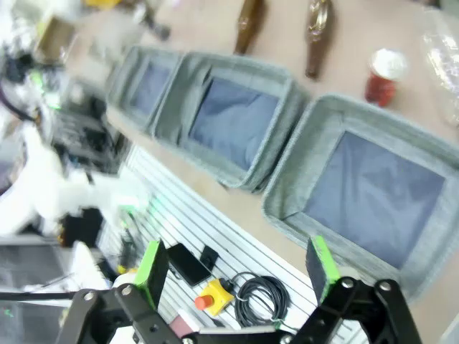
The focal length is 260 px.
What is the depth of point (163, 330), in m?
0.078
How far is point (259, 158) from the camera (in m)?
0.424
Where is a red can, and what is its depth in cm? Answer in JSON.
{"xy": [388, 64], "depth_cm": 28.6}
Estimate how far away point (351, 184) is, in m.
0.400
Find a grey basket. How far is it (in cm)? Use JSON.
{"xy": [230, 110], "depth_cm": 56.9}
